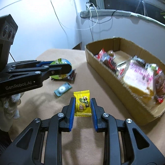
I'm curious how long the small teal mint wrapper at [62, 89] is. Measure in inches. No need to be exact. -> 2
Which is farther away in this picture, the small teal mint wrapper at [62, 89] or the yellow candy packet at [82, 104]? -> small teal mint wrapper
